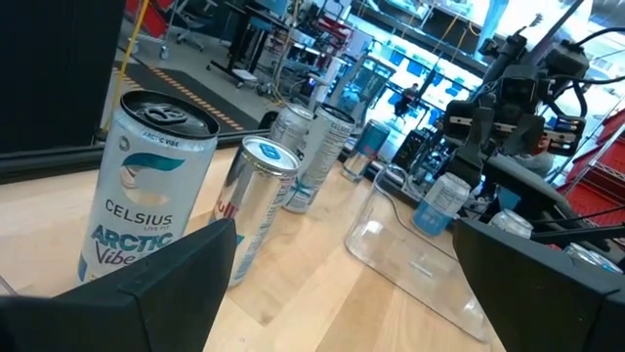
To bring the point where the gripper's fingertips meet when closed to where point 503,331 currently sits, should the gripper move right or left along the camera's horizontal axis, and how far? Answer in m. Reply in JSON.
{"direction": "right", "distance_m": 0.038}

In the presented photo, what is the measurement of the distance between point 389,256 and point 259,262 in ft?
0.772

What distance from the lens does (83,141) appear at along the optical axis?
1414 mm

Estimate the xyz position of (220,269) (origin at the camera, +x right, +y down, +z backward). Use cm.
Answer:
(-2.7, 2.6, -9.1)

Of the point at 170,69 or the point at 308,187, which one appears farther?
the point at 170,69

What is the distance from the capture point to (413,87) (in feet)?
12.440

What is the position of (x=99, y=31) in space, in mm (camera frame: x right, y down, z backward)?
(-865, -594, -1252)

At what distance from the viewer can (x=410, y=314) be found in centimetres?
39.7

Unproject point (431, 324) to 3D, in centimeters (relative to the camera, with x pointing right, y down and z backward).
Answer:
(14.7, 18.2, -39.8)

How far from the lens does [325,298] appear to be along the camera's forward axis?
34.9 centimetres

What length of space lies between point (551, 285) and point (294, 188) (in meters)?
0.401

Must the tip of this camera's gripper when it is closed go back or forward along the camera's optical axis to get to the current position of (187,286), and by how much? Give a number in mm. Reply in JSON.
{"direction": "back", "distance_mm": 38}

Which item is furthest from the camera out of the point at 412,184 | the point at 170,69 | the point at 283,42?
the point at 283,42

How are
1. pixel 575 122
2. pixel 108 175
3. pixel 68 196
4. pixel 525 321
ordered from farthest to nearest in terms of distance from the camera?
pixel 575 122 > pixel 68 196 > pixel 108 175 > pixel 525 321

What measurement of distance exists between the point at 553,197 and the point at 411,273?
0.771 metres

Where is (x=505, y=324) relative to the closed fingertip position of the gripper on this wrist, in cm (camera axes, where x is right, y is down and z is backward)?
(3.8, 1.7, 3.1)

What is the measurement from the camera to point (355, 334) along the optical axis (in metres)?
0.324

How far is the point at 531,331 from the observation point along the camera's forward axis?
0.071 meters

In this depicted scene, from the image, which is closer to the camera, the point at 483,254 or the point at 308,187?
the point at 483,254

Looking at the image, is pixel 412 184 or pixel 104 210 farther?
pixel 412 184

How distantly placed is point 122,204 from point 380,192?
632mm

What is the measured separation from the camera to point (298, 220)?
18.35 inches

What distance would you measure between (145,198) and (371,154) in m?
0.563

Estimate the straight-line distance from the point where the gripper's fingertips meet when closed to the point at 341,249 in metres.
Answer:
0.351

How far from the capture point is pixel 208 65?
4.349 metres

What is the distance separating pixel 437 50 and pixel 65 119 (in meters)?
3.728

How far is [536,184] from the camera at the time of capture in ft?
3.290
